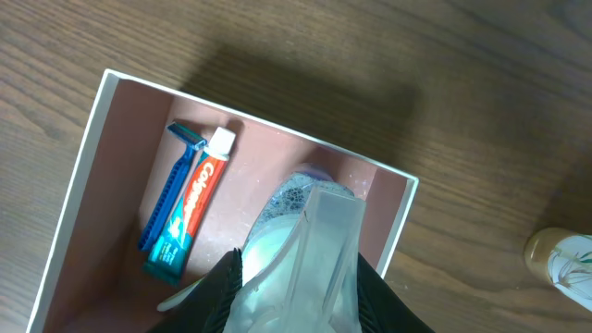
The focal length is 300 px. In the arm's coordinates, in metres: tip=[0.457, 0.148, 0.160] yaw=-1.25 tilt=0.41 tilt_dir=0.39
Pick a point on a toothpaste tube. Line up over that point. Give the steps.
Toothpaste tube: pixel (165, 263)
Where the gripper would land: (292, 275)
Offset right in the picture ≈ -0.116 m
Offset up in the picture ≈ -0.054 m, ignoring height (the point only appears above the landing spot because of the viewpoint)
Picture right, in the arm's axes = (cos(yaw), sin(yaw)) = (cos(-1.25), sin(-1.25)) = (0.315, -0.949)
Picture up, in the arm's axes = (-sin(yaw), cos(yaw)) = (0.949, 0.315)
Move = offset right × picture right + offset up × picture up = -0.116 × (0.315, -0.949) + (-0.054) × (0.949, 0.315) = (-0.088, 0.093) m
Target = tip + move = (0.457, 0.148) + (-0.088, 0.093) = (0.369, 0.241) m
Length of the move = √((-0.088)² + 0.093²) = 0.128 m
Lined up to begin with (within 0.02 m)? 0.128 ≥ 0.02, so no
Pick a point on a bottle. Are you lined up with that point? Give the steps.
Bottle: pixel (558, 251)
Where the gripper would land: (292, 275)
Offset right in the picture ≈ 0.197 m
Offset up in the picture ≈ -0.033 m, ignoring height (the point only appears above the landing spot because of the viewpoint)
Picture right, in the arm's axes = (cos(yaw), sin(yaw)) = (cos(-1.25), sin(-1.25)) = (0.315, -0.949)
Picture up, in the arm's axes = (-sin(yaw), cos(yaw)) = (0.949, 0.315)
Move = offset right × picture right + offset up × picture up = 0.197 × (0.315, -0.949) + (-0.033) × (0.949, 0.315) = (0.031, -0.197) m
Target = tip + move = (0.457, 0.148) + (0.031, -0.197) = (0.488, -0.049) m
Length of the move = √(0.031² + (-0.197)²) = 0.199 m
Lined up (within 0.02 m)? 0.199 ≥ 0.02, so no
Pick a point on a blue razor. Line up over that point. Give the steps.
Blue razor: pixel (196, 142)
Where the gripper would land: (292, 275)
Offset right in the picture ≈ -0.082 m
Offset up in the picture ≈ 0.048 m
Picture right, in the arm's axes = (cos(yaw), sin(yaw)) = (cos(-1.25), sin(-1.25)) = (0.315, -0.949)
Picture up, in the arm's axes = (-sin(yaw), cos(yaw)) = (0.949, 0.315)
Move = offset right × picture right + offset up × picture up = -0.082 × (0.315, -0.949) + 0.048 × (0.949, 0.315) = (0.020, 0.093) m
Target = tip + move = (0.457, 0.148) + (0.020, 0.093) = (0.477, 0.241) m
Length of the move = √(0.020² + 0.093²) = 0.095 m
Lined up to begin with (within 0.02 m)? 0.095 ≥ 0.02, so no
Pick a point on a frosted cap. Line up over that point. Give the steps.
Frosted cap: pixel (223, 138)
Where the gripper would land: (292, 275)
Offset right in the picture ≈ -0.062 m
Offset up in the picture ≈ 0.052 m
Picture right, in the arm's axes = (cos(yaw), sin(yaw)) = (cos(-1.25), sin(-1.25)) = (0.315, -0.949)
Picture up, in the arm's axes = (-sin(yaw), cos(yaw)) = (0.949, 0.315)
Move = offset right × picture right + offset up × picture up = -0.062 × (0.315, -0.949) + 0.052 × (0.949, 0.315) = (0.030, 0.075) m
Target = tip + move = (0.457, 0.148) + (0.030, 0.075) = (0.487, 0.223) m
Length of the move = √(0.030² + 0.075²) = 0.081 m
Lined up to begin with (within 0.02 m)? 0.081 ≥ 0.02, so no
